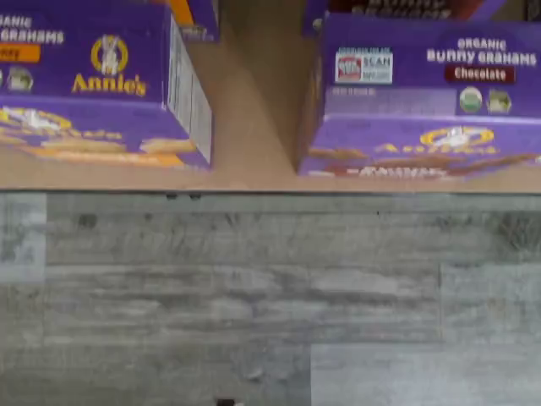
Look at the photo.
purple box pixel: (423,101)
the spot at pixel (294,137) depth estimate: 42.6 centimeters
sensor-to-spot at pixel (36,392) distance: 47.6 centimeters
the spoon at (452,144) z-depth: Not found
